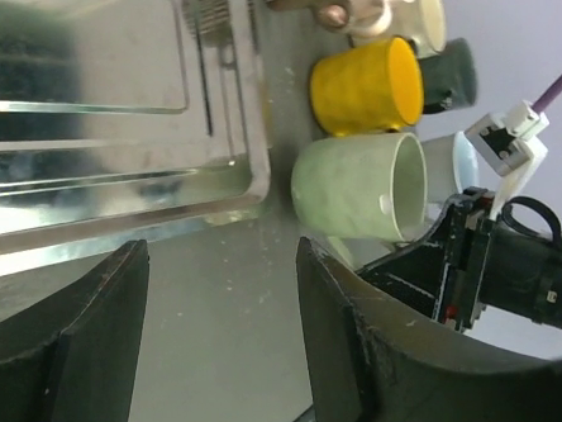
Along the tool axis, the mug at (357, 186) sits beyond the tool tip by 16.1 centimeters.
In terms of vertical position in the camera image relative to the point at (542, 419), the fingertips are further up.
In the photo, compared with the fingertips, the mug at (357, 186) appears higher.
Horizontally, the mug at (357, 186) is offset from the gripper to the right.
